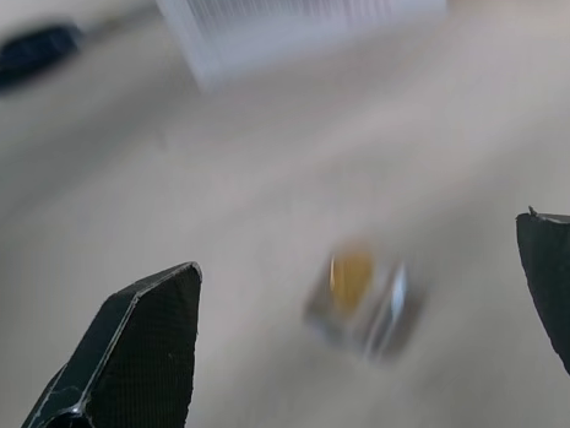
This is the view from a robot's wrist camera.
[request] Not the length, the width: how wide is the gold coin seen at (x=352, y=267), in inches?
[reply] ~0.6in
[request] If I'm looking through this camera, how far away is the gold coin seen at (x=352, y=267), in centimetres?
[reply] ~19.0cm
